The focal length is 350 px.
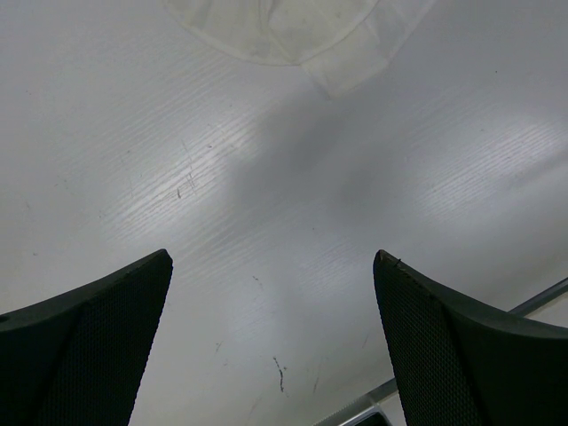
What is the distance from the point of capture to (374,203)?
1.017ft

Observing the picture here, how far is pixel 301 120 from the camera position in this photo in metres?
0.291

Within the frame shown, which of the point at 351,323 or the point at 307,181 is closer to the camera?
the point at 307,181

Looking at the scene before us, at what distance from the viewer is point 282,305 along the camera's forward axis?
1.074ft

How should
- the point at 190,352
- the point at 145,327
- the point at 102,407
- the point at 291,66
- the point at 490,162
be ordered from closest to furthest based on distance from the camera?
1. the point at 102,407
2. the point at 145,327
3. the point at 291,66
4. the point at 490,162
5. the point at 190,352

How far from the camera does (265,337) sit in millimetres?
334

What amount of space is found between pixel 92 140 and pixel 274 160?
0.152m

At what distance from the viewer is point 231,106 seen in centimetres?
28.6

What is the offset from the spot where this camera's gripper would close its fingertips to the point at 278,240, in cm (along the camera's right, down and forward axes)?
(0.1, 0.5, 16.4)

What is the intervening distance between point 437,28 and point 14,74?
341 mm

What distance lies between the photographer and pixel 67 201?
0.297m

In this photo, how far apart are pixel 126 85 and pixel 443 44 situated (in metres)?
0.261

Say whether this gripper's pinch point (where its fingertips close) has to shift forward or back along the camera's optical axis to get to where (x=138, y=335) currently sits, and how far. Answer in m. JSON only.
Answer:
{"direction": "back", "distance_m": 0.035}

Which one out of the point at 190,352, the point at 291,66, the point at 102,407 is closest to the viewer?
the point at 102,407

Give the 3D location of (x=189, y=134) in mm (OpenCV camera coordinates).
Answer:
(-79, -68, 289)

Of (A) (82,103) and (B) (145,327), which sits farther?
(A) (82,103)

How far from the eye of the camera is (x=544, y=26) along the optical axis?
0.286 metres

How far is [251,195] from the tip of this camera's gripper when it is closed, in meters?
0.159

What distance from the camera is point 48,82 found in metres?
0.276

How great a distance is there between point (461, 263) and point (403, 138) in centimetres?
13.2

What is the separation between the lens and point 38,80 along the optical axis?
0.275m

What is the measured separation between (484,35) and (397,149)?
0.115 metres

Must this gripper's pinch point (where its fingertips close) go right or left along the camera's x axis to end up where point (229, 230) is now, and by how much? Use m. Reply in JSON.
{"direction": "left", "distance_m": 0.042}

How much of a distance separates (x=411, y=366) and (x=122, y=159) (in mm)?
272

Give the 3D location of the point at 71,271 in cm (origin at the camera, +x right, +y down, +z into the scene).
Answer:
(-19.1, 4.9, 31.0)

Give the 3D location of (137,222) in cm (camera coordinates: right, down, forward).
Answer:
(-12.8, 0.5, 30.4)

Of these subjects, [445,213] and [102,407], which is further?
[445,213]
